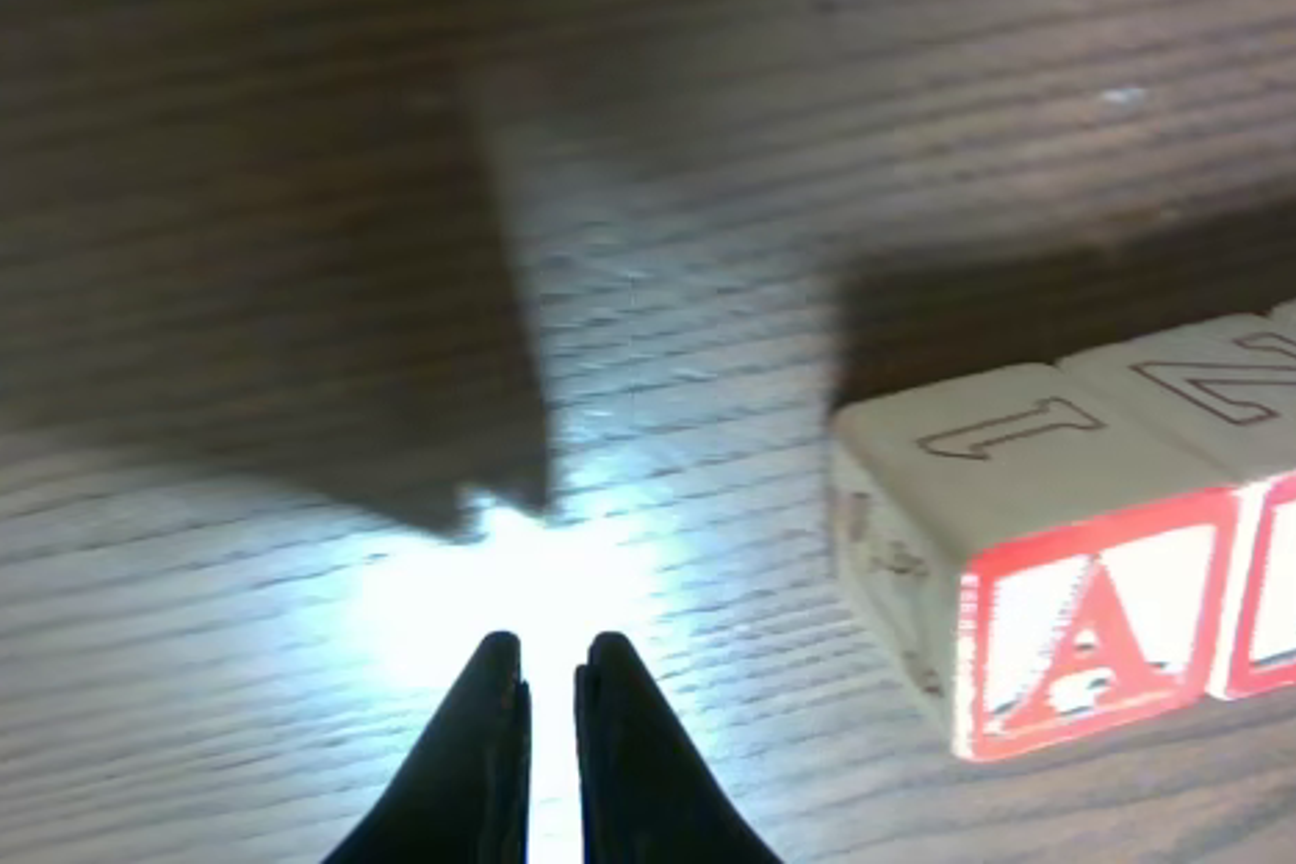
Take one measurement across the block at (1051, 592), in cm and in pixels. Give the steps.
Actual size ≈ 4.1 cm
Endpoints: (996, 372), (1087, 734)
Size in the image = √((1087 − 996)² + (734 − 372)²) = 373 px
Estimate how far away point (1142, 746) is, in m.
0.145
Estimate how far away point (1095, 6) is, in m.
0.094
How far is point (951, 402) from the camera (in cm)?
10.5
